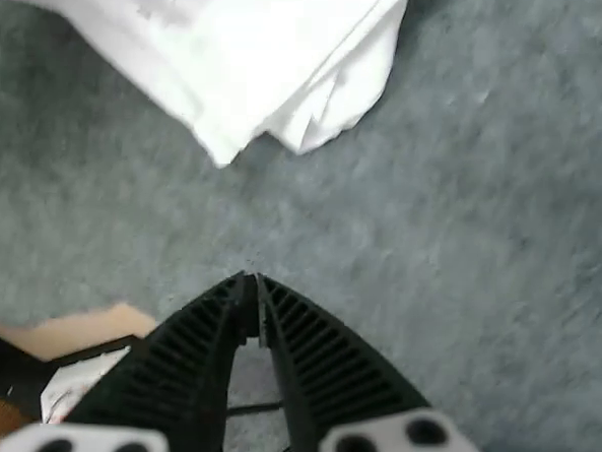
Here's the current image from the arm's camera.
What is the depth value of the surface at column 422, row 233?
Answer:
Around 23.3cm.
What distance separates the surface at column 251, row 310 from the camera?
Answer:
Around 12.4cm.
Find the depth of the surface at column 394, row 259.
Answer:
Around 24.0cm.
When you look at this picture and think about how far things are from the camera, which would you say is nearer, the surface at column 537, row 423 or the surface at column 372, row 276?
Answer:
The surface at column 372, row 276.
